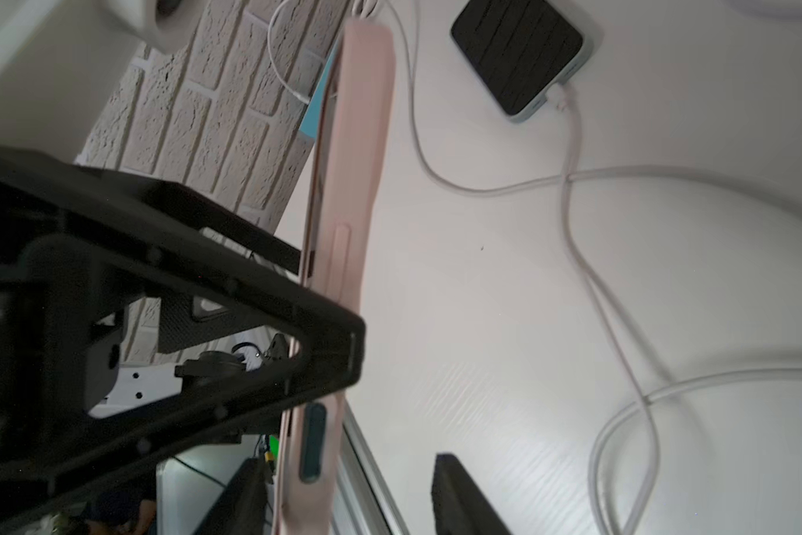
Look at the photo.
Where's the black power bank relative to you, gripper frame, all three ways? Reply in plain English. Answer: 13.5 centimeters right, 8.8 centimeters up and 30.2 centimeters forward in the hand's frame.
